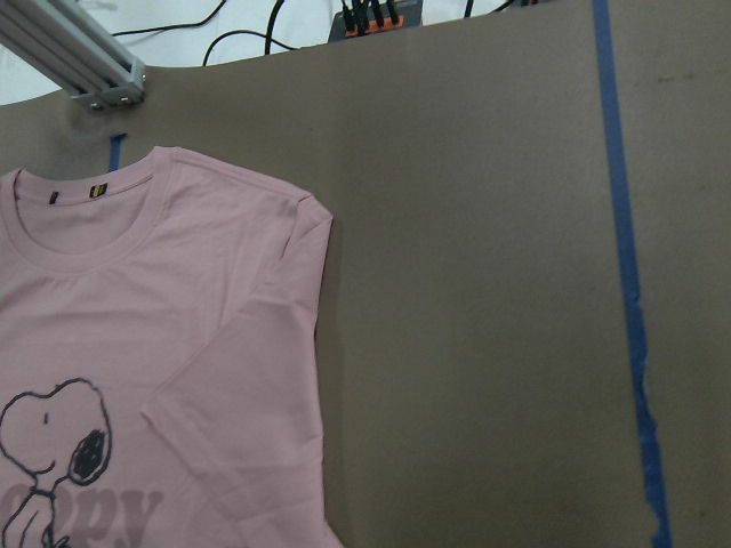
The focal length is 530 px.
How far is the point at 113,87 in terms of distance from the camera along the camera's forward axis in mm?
450

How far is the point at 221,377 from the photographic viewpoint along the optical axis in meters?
0.377

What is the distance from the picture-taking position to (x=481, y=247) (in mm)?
349

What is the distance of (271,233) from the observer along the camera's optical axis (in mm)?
395

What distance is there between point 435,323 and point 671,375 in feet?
0.450

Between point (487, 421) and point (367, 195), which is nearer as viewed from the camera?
point (487, 421)

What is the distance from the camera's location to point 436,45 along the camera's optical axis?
1.318 feet

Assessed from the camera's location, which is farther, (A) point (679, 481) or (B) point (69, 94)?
(B) point (69, 94)

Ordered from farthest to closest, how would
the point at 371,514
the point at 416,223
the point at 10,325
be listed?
the point at 10,325 → the point at 416,223 → the point at 371,514

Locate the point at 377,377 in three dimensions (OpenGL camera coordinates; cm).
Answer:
(0.7, -6.9, -34.5)

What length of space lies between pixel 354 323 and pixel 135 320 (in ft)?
0.589

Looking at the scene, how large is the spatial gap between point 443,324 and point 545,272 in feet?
0.236

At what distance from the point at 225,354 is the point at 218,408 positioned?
0.038 meters

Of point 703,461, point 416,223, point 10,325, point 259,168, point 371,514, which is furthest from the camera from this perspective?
point 10,325

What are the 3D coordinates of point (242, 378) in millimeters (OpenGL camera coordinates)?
(-87, -75, -371)

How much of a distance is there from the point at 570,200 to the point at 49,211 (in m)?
0.432

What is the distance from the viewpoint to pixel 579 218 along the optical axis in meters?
0.336

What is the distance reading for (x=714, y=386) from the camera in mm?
290

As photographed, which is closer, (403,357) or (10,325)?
(403,357)

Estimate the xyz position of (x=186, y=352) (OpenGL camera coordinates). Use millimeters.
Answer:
(-133, -59, -391)

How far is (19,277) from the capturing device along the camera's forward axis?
1.498ft

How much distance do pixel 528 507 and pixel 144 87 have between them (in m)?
0.451

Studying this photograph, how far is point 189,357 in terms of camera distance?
0.389 m
